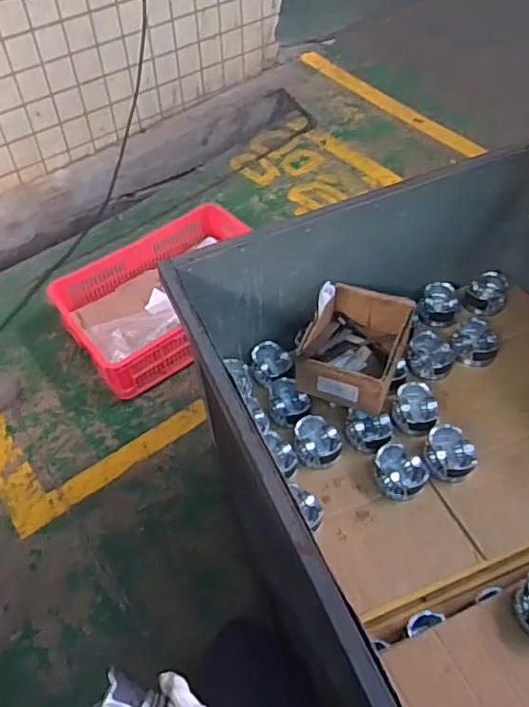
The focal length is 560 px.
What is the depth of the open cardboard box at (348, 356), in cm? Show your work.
Edge pixels: (370, 289), (333, 403)
Physical size ≈ 21.1 cm
Size in pixels = sqrt((370 - 333)^2 + (403 - 289)^2) = 120 px
Distance from the camera = focal length * physical size / size in pixels = 560 * 21.1 / 120 = 98.5 cm
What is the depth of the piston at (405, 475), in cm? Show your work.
Edge pixels: (400, 443), (400, 500)
Physical size ≈ 9.3 cm
Size in pixels = 500 - 443 = 57 px
Distance from the camera = focal length * physical size / size in pixels = 560 * 9.3 / 57 = 91.4 cm
